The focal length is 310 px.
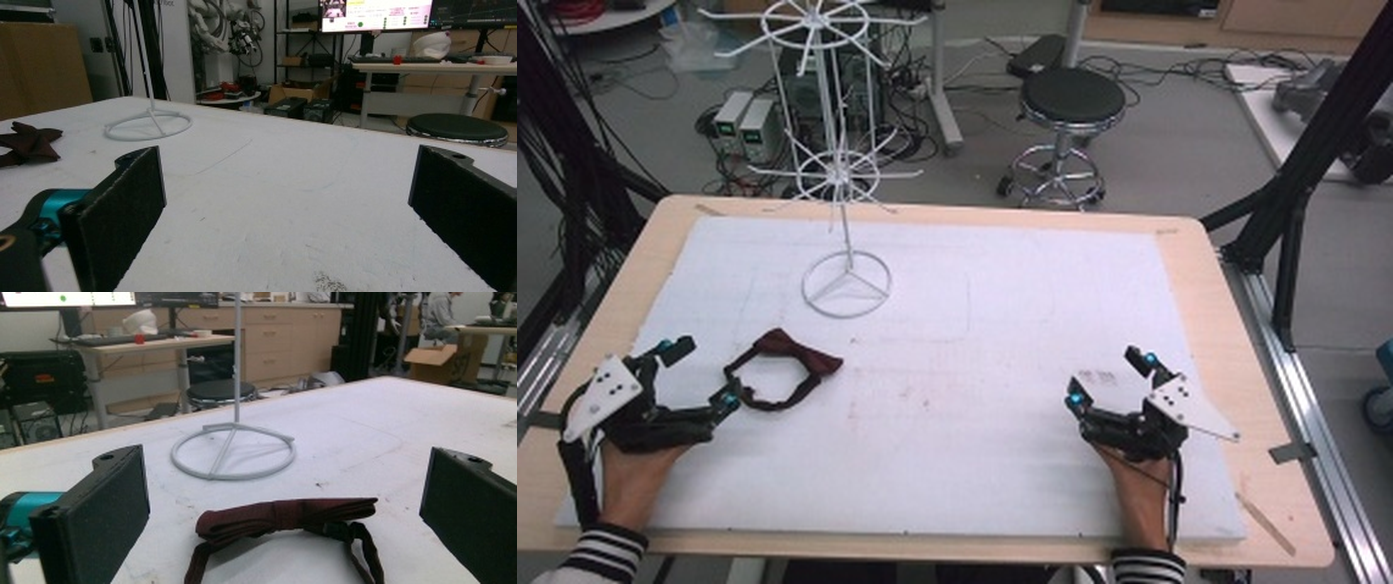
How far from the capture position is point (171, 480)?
0.285 meters

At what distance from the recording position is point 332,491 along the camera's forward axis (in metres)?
0.271

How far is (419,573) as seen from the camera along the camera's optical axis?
7.31 inches

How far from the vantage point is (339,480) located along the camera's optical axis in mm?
287

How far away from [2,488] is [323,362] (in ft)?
11.101

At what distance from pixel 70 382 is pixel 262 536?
260.9 centimetres

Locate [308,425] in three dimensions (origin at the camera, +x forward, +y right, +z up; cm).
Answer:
(42.1, 6.7, 1.6)

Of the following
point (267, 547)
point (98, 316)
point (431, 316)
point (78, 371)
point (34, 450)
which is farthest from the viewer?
point (431, 316)

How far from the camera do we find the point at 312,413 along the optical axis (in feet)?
1.552

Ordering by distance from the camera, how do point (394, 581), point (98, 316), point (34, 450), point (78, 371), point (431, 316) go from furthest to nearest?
point (431, 316) → point (78, 371) → point (98, 316) → point (34, 450) → point (394, 581)

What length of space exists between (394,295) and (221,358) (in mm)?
1904

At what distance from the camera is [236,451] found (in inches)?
13.56

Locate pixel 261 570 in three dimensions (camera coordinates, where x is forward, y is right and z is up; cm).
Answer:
(18.6, 0.2, -8.1)

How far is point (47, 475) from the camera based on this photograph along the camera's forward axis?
290mm

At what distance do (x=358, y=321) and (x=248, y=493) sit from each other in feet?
7.169

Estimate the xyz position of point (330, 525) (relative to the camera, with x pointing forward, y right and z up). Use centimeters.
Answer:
(20.6, 4.8, -5.9)

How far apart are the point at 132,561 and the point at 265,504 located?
9.2 cm

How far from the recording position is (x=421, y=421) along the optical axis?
17.36 inches

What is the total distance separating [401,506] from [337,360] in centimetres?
326.6

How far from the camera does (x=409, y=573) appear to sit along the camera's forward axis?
18.5cm

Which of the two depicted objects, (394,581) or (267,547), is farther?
(267,547)

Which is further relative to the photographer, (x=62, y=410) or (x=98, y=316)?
(x=62, y=410)

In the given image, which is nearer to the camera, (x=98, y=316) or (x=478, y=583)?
(x=478, y=583)
